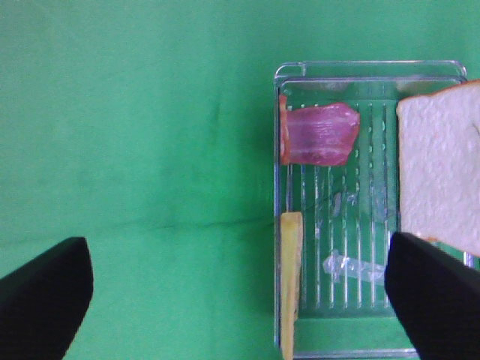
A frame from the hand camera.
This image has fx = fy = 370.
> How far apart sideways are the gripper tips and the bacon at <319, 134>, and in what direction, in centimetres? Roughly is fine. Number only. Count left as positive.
-7
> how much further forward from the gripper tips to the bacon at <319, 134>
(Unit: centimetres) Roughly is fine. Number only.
18
